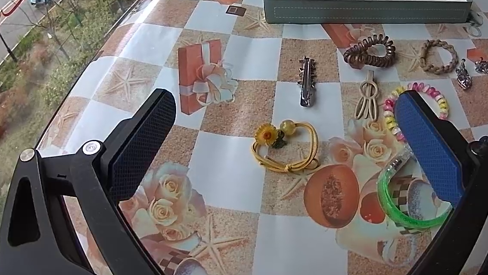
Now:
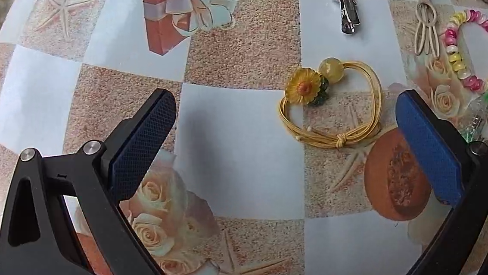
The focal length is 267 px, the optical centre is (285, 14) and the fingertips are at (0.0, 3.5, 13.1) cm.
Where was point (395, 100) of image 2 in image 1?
[334, 147]
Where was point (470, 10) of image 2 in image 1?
[414, 83]
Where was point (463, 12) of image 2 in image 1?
[406, 85]
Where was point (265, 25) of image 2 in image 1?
[252, 101]
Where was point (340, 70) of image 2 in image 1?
[292, 127]
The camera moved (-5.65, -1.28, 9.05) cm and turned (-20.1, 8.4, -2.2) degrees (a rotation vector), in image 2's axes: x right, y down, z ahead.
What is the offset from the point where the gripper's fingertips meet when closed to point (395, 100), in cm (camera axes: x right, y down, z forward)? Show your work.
Match in image 1: (334, 147)
Lens distortion: noticeable, but triangulation still works here
With the camera's turn undone = (334, 147) rotated by (20.1, -8.4, 2.2) degrees = (288, 44)
Disparity in x = 288 - 395 = -107 px
Pixels from centre = 288 - 285 = 3 px
Depth = (focal length * move right - pixels from centre * move ahead) / disparity = (267 * (-5.65) - 3 * 9.05) / (-107) = (-1508.55 - 27.15) / (-107) = -1535.7 / (-107) = 14.4 cm
Right of the camera: about 6.6 cm
Down from the camera: about 5.1 cm
Offset = (right, down, depth) - fingertips = (6.6, 5.1, 14.4) - (0.0, 3.5, 13.1) = (6.6, 1.6, 1.3) cm
Between the fingers? no
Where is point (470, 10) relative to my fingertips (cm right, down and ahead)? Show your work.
Match in image 1: (414, 83)
Lens distortion: too large to triangulate
Depth by eye: about 17.4 cm
Right of the camera: about 14.7 cm
Down from the camera: about -0.4 cm
Offset = (right, down, depth) - fingertips = (14.7, -0.4, 17.4) - (0.0, 3.5, 13.1) = (14.7, -3.9, 4.3) cm
Between the fingers? no
